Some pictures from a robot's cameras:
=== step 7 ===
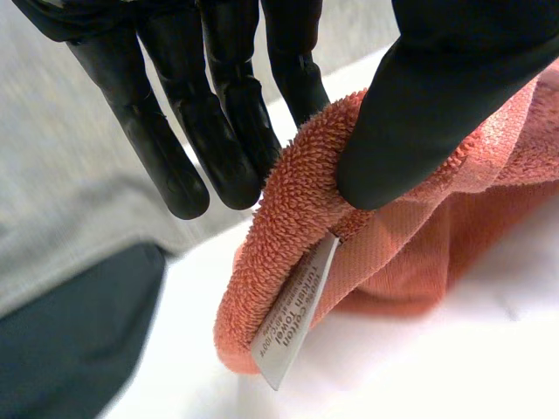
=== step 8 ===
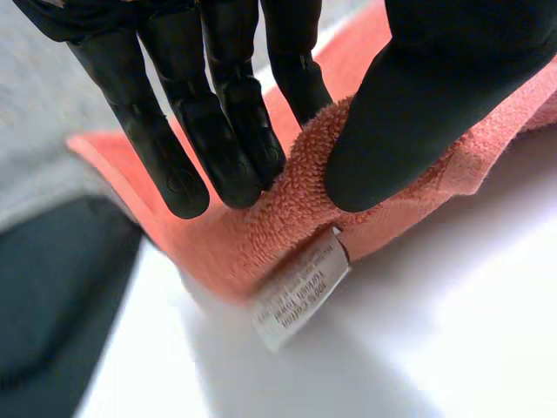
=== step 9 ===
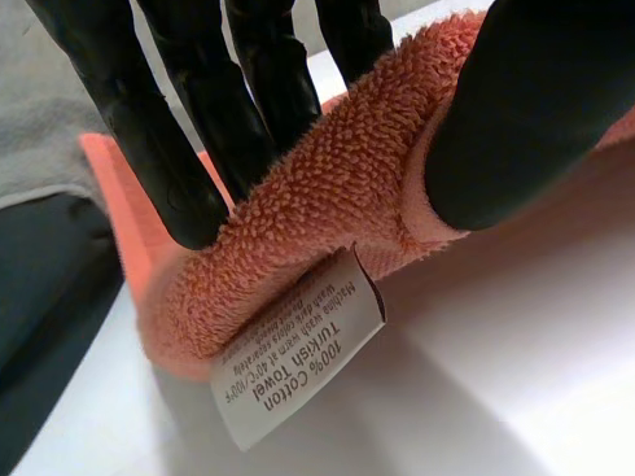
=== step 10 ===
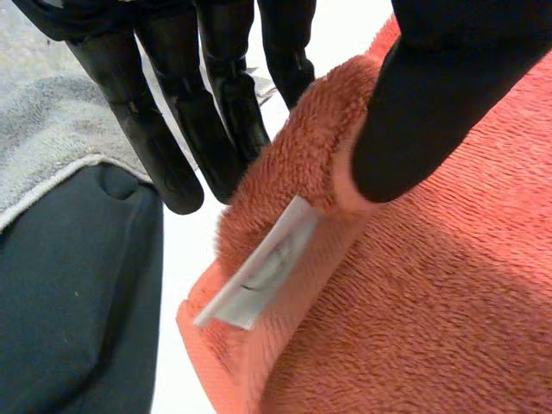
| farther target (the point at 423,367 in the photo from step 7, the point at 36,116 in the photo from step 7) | The point at 36,116 in the photo from step 7. |
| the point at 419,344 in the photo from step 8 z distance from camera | 0.134 meters. |
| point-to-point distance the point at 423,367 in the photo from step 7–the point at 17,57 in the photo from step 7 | 0.714 meters. |
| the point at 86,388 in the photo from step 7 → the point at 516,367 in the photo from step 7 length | 0.338 meters. |
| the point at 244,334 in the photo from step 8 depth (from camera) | 0.172 meters. |
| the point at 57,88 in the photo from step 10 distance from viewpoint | 0.268 meters. |
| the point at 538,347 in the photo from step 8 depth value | 0.118 meters. |
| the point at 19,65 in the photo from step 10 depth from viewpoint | 0.462 meters. |
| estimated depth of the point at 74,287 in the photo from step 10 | 0.169 meters. |
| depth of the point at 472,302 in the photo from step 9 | 0.206 meters. |
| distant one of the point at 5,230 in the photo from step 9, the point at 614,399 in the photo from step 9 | The point at 5,230 in the photo from step 9. |
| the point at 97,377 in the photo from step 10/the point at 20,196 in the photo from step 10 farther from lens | The point at 20,196 in the photo from step 10. |
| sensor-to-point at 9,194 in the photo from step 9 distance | 0.271 meters. |
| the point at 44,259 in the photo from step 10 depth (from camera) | 0.172 meters. |
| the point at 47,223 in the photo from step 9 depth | 0.264 meters. |
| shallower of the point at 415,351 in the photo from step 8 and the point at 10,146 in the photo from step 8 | The point at 415,351 in the photo from step 8. |
